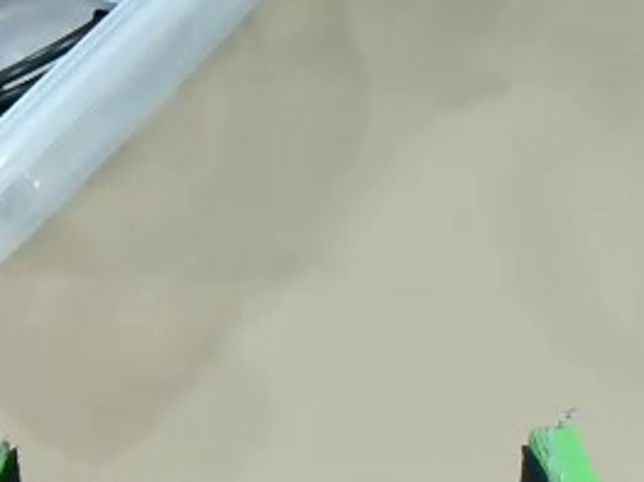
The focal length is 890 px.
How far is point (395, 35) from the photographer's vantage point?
449 millimetres

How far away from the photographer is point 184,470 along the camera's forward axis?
38.1cm

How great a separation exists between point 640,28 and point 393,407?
244 mm

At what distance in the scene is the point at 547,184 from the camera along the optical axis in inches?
16.72

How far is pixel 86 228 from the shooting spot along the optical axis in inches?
16.32

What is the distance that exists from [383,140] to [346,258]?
62 millimetres

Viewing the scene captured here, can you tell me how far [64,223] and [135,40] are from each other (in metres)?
0.118

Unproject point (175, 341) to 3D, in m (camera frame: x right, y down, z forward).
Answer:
(-0.066, 0.046, 0.399)

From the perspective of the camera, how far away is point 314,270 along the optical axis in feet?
1.346

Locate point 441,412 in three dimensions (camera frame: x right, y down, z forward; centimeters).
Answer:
(5.4, 7.7, 39.1)

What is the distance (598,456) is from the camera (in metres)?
0.385

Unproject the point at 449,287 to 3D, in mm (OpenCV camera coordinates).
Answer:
(59, 22, 408)

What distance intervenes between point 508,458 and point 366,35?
8.70 inches

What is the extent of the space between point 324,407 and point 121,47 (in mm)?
179

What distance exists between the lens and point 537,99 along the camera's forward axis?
43.8 centimetres

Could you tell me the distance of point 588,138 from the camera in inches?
17.03

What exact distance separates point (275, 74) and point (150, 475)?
204 mm

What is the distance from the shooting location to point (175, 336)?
0.400 metres
